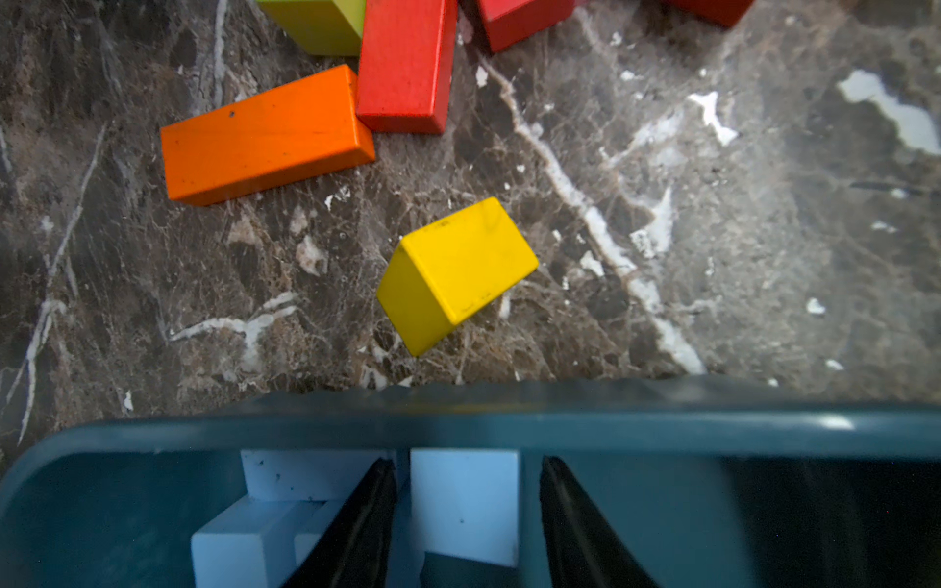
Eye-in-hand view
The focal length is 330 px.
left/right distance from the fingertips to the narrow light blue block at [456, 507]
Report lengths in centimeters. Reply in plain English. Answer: Roughly 0.2 cm left for the narrow light blue block at [456, 507].
